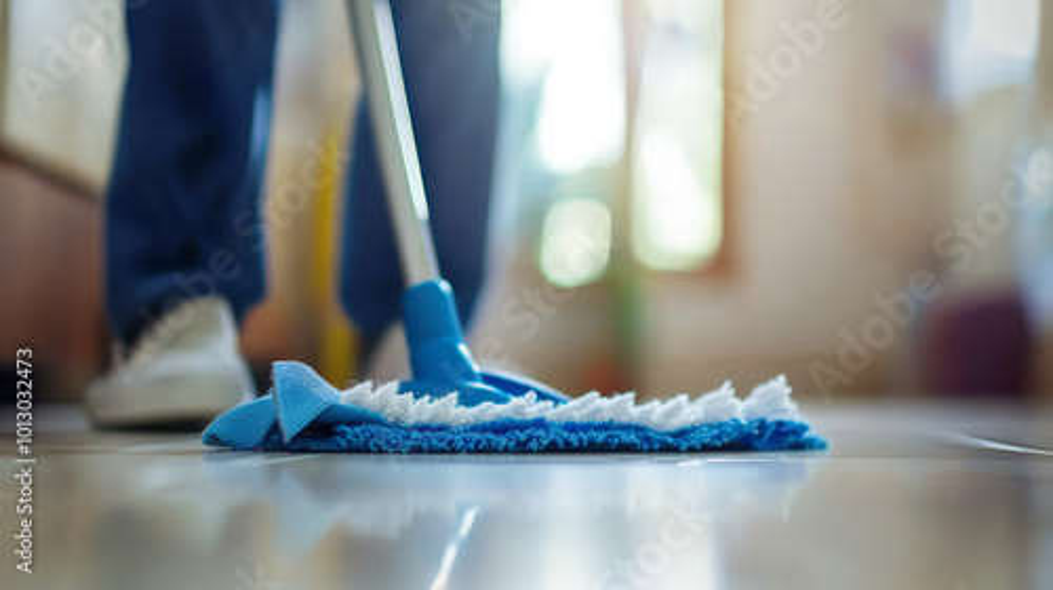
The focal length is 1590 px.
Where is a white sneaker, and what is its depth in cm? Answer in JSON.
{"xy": [175, 371], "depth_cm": 132.9}
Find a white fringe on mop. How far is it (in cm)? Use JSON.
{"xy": [582, 405], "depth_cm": 109.1}
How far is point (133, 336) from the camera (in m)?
1.413
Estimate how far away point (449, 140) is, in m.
1.588
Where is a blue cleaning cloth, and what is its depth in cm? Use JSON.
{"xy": [384, 430], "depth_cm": 106.2}
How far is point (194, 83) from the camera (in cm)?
143.5
